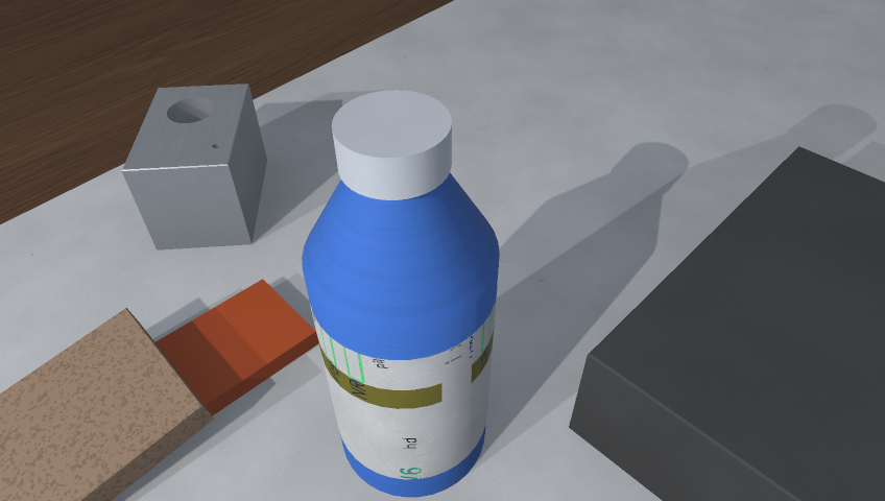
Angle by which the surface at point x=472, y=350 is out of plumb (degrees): 0°
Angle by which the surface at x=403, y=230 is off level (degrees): 61°
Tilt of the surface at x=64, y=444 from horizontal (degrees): 8°
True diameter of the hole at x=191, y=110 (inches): 1.0 inches
